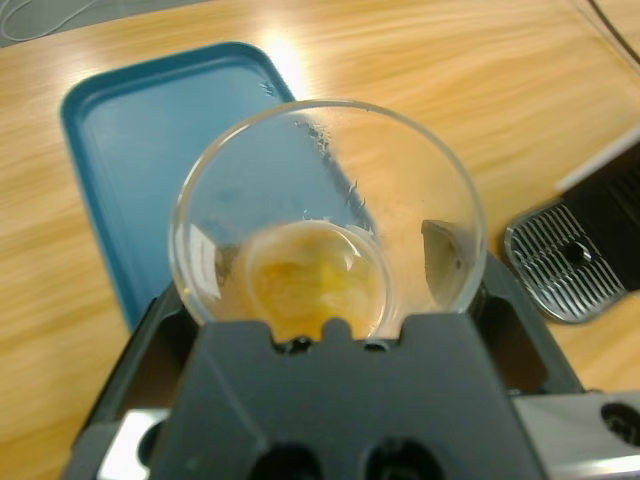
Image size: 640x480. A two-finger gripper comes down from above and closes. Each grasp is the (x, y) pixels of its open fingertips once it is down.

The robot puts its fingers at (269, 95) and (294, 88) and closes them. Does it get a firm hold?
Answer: Yes

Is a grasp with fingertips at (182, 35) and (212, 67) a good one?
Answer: No

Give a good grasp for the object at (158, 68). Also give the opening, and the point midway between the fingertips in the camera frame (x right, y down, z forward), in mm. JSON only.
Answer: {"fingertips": [[140, 54], [157, 95]], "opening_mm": 50, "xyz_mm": [-148, -154, 245]}

